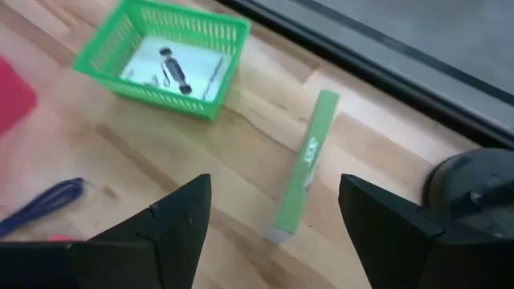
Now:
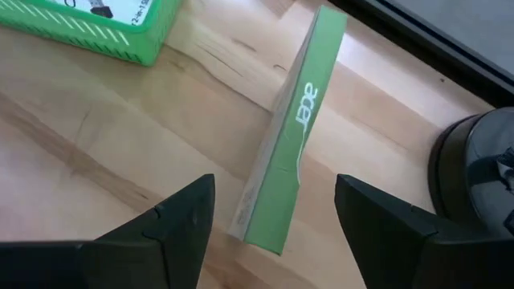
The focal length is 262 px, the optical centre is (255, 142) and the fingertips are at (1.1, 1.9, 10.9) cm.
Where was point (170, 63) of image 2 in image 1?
[226, 119]
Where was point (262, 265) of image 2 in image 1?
[288, 261]
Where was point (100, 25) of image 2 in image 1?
[189, 100]
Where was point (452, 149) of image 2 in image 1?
[438, 181]
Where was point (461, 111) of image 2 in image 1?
[450, 150]
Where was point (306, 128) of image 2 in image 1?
[310, 165]
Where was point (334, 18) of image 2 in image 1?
[329, 95]
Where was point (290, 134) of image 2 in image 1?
[300, 168]
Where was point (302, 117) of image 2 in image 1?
[308, 158]
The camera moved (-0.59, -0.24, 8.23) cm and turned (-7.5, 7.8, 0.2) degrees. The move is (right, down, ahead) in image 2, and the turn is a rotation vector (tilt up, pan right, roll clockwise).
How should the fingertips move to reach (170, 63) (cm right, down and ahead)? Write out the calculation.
In image 1: (226, 119)
Lens distortion: small
With the camera's turn undone = (226, 119) rotated by (7.5, -7.8, -0.2) degrees = (188, 83)
Disparity in y = 83 − 63 = 20 px
Pixels from centre = 83 − 142 = -59 px
Depth = (focal length × move down − pixels from centre × move ahead) ÷ disparity = (262 × (-0.24) − (-59) × 8.23) ÷ 20 = (-62.88 − (-485.57)) ÷ 20 = 422.69 ÷ 20 = 21.1 cm
Right of the camera = (x − centre x) × depth ÷ focal length = (170 − 255) × 21.1 ÷ 262 = -6.8 cm
Down from the camera = (y − centre y) × depth ÷ focal length = (63 − 142) × 21.1 ÷ 262 = -6.4 cm
Offset = (right, down, depth) − fingertips = (-6.8, -6.4, 21.1) − (1.1, 1.9, 10.9) = (-7.9, -8.3, 10.2) cm
Between the fingers? no
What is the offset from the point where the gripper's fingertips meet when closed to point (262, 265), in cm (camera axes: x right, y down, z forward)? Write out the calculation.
In image 1: (288, 261)
Lens distortion: small
With the camera's turn undone = (288, 261) rotated by (7.5, -7.8, -0.2) degrees = (252, 221)
Disparity in y = 221 − 265 = -44 px
Pixels from centre = 221 − 142 = 79 px
Depth = (focal length × move down − pixels from centre × move ahead) ÷ disparity = (262 × (-0.24) − 79 × 8.23) ÷ (-44) = (-62.88 − 650.17) ÷ (-44) = -713.05 ÷ (-44) = 16.2 cm
Right of the camera = (x − centre x) × depth ÷ focal length = (262 − 255) × 16.2 ÷ 262 = 0.4 cm
Down from the camera = (y − centre y) × depth ÷ focal length = (265 − 142) × 16.2 ÷ 262 = 7.6 cm
Offset = (right, down, depth) − fingertips = (0.4, 7.6, 16.2) − (1.1, 1.9, 10.9) = (-0.7, 5.7, 5.3) cm
Between the fingers? no
